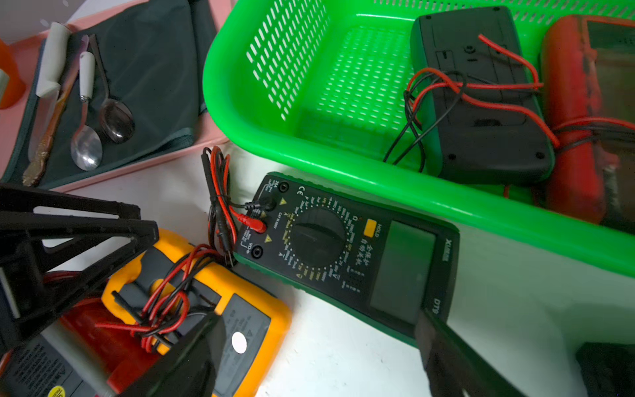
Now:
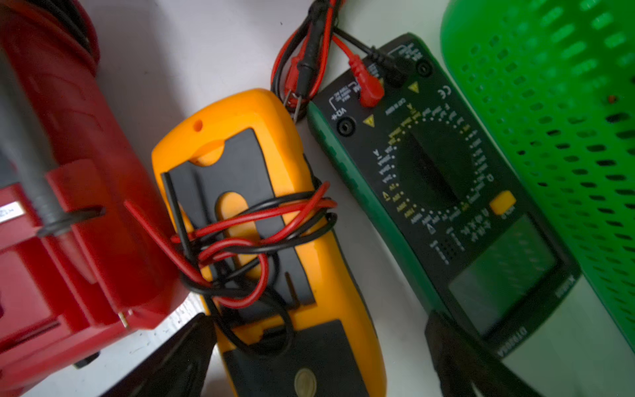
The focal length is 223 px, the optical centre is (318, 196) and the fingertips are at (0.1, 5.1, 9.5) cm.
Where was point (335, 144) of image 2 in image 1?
[256, 265]
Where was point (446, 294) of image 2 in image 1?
[371, 311]
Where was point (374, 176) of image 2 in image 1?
[286, 268]
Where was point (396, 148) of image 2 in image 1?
[290, 243]
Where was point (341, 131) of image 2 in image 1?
[256, 256]
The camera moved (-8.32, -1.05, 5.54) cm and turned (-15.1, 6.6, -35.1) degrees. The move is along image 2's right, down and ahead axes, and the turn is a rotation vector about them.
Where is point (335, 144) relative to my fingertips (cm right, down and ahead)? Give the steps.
Match in image 1: (256, 265)
Lens distortion: small
Corrected for the turn = (256, 265) rotated by (15.1, -6.6, 35.1) degrees = (218, 153)
Disparity in x = 218 - 335 = -117 px
Pixels from centre = 218 - 318 = -100 px
Depth = (focal length × move right - pixels from centre × move ahead) / disparity = (223 × (-8.32) - (-100) × 5.54) / (-117) = (-1855.36 - (-554)) / (-117) = -1301.36 / (-117) = 11.1 cm
Right of the camera = (x - centre x) × depth / focal length = (335 - 318) × 11.1 / 223 = 0.8 cm
Down from the camera = (y - centre y) × depth / focal length = (144 - 196) × 11.1 / 223 = -2.6 cm
From the fingertips = (right, down, depth) - fingertips = (0.8, -2.6, 11.1) - (0.1, 5.1, 9.5) = (0.7, -7.7, 1.6) cm
Between the fingers? no
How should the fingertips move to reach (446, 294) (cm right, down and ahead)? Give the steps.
Match in image 1: (371, 311)
Lens distortion: small
Corrected for the turn = (371, 311) rotated by (15.1, -6.6, 35.1) degrees = (291, 248)
Disparity in x = 291 - 446 = -155 px
Pixels from centre = 291 - 318 = -27 px
Depth = (focal length × move right - pixels from centre × move ahead) / disparity = (223 × (-8.32) - (-27) × 5.54) / (-155) = (-1855.36 - (-149.58)) / (-155) = -1705.78 / (-155) = 11.0 cm
Right of the camera ≈ 6.4 cm
Down from the camera ≈ 4.5 cm
From the fingertips = (right, down, depth) - fingertips = (6.4, 4.5, 11.0) - (0.1, 5.1, 9.5) = (6.3, -0.6, 1.5) cm
Between the fingers? no
